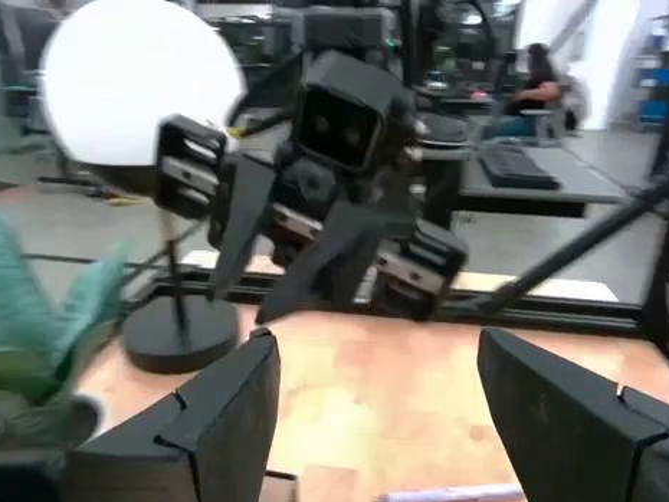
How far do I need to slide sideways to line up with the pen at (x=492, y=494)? Close to 5.0 inches to the right.
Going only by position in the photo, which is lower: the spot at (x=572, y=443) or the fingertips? The spot at (x=572, y=443) is lower in the photo.
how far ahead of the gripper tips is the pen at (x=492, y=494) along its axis It's 8.5 inches.
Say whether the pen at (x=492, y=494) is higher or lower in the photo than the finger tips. In the photo, the pen at (x=492, y=494) appears lower than the finger tips.
